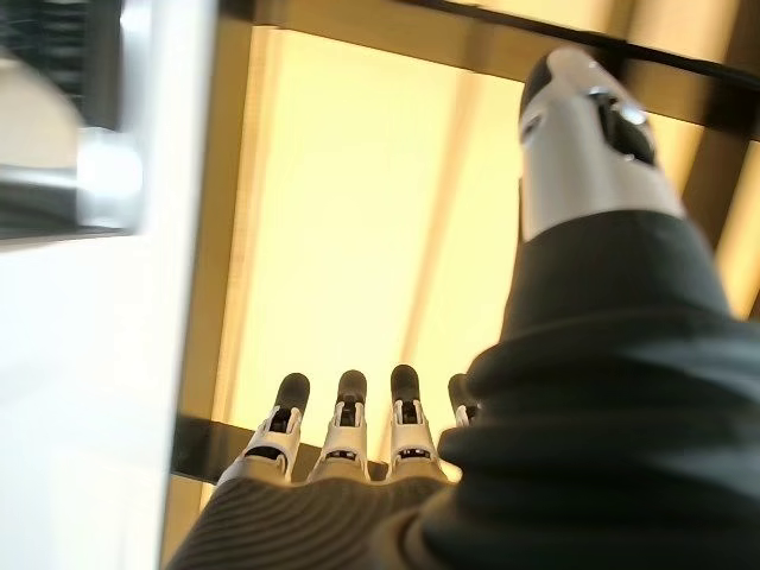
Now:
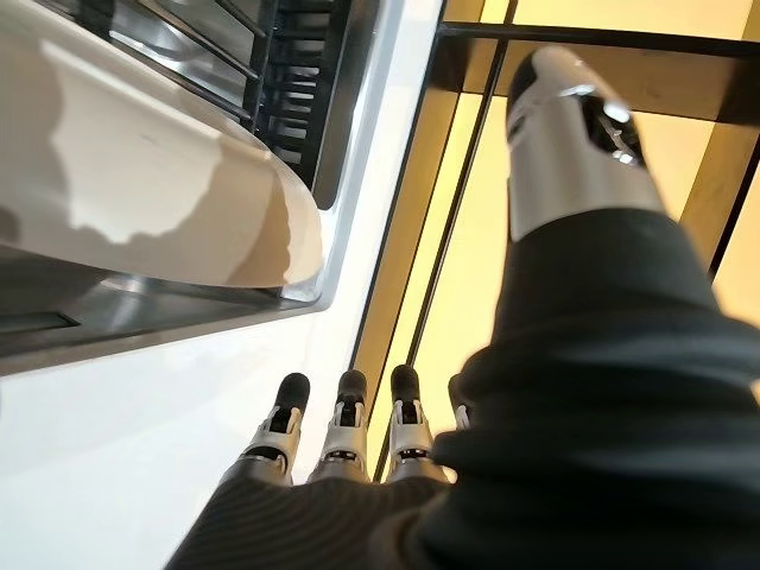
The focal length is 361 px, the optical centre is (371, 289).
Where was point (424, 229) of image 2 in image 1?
[240, 158]
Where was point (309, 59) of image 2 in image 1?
out of view
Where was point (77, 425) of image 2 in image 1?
out of view
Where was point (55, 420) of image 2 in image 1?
out of view
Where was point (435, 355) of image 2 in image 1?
[266, 275]
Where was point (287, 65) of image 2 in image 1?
out of view
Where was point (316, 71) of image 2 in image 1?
out of view
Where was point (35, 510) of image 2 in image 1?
out of view
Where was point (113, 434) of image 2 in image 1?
out of view
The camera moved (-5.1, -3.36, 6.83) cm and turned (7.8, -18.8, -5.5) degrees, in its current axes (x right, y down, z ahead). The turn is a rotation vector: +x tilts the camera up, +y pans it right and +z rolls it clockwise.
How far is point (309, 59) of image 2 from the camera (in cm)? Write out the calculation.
Same point in image 1: out of view, so can't triangulate
Depth by eye ~ 26.7 cm
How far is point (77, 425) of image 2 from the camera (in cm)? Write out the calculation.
Same point in image 1: out of view, so can't triangulate
Depth by eye ~ 15.8 cm
